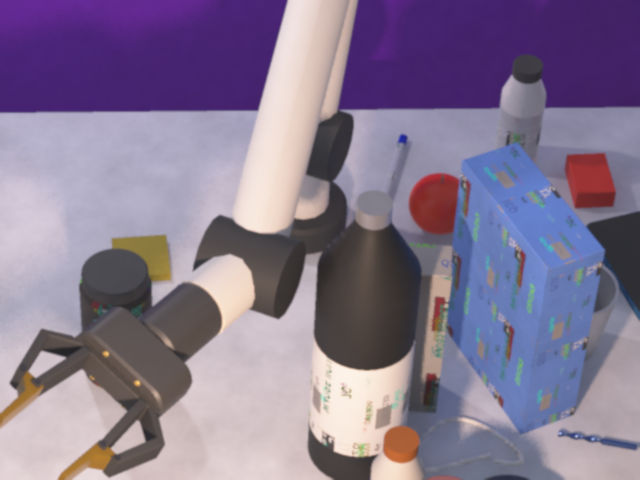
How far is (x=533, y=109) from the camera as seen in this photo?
2172mm

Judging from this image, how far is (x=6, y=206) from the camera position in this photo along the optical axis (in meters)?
2.169

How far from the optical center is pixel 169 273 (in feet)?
6.888

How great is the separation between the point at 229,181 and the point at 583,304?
46.9 cm

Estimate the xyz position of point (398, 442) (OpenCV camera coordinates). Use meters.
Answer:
(0.066, 0.169, 1.803)

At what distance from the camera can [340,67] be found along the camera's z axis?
203.0 cm

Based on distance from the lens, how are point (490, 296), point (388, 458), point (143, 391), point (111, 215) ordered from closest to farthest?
1. point (143, 391)
2. point (388, 458)
3. point (490, 296)
4. point (111, 215)

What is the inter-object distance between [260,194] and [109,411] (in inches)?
11.74

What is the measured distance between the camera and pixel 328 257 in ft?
5.866

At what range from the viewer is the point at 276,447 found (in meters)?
1.963

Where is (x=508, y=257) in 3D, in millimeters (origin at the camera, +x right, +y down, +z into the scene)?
(166, 15, 1893)

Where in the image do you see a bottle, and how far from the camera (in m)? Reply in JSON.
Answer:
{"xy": [362, 340], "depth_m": 1.800}

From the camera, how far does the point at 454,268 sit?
2008 mm

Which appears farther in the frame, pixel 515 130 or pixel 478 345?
pixel 515 130

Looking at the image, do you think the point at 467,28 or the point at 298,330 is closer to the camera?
the point at 298,330

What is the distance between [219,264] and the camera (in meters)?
1.775

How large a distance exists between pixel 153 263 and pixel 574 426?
17.35 inches

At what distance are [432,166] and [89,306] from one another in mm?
467
